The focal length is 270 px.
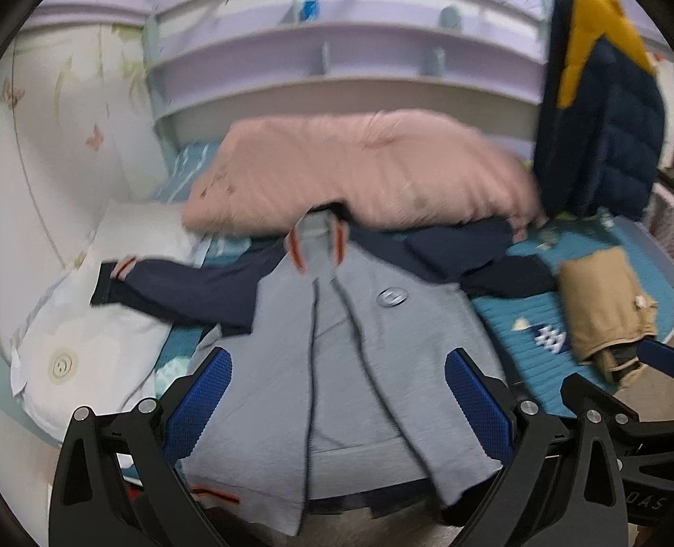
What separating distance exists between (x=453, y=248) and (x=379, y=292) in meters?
0.213

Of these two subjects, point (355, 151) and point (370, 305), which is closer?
point (370, 305)

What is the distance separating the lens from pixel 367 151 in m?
0.627

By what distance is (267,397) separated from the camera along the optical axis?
35.6cm

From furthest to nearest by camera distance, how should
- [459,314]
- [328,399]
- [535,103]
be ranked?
1. [535,103]
2. [459,314]
3. [328,399]

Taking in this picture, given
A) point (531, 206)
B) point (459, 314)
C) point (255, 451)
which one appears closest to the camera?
point (255, 451)

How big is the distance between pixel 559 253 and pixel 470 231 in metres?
0.308

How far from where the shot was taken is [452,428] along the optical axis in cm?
29.9

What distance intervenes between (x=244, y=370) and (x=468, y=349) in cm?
36.5

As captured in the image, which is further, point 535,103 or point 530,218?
point 535,103

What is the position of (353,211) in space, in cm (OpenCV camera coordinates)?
(3.7, -14.1, 59.8)

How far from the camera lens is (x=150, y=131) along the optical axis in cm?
81.5

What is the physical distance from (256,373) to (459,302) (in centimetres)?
37.5

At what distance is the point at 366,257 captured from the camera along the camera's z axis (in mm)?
583

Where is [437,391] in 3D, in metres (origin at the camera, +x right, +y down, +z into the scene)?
(0.148, 0.174, 0.350)

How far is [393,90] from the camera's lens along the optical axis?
0.917m

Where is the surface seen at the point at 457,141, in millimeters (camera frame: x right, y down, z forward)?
(318, -350, 597)

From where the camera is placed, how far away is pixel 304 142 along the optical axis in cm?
63.5

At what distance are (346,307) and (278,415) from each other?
22.7cm

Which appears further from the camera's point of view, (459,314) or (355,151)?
(355,151)

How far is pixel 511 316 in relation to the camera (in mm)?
448

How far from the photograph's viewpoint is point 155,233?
568mm

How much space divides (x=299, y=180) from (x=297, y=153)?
8.6cm
